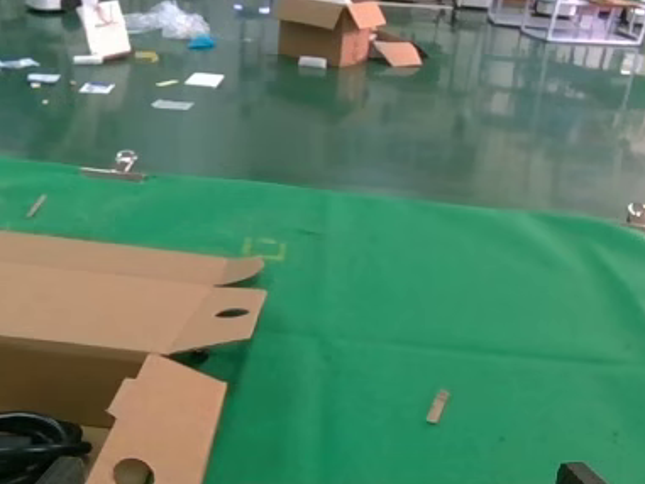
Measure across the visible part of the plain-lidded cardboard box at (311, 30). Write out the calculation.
Physical size ≈ 53.0 cm
Endpoints: (279, 28), (369, 36)
Size in pixels = √((369 - 279)² + (36 - 28)²) = 90 px
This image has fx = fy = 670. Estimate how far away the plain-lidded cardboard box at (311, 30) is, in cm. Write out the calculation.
Depth = focal length · physical size / size in pixels = 670 · 53.0 / 90 = 394.6 cm
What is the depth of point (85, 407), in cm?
40.8
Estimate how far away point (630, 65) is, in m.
4.093
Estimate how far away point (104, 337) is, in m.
0.415
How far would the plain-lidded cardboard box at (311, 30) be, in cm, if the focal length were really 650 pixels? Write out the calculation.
Depth = focal length · physical size / size in pixels = 650 · 53.0 / 90 = 382.8 cm
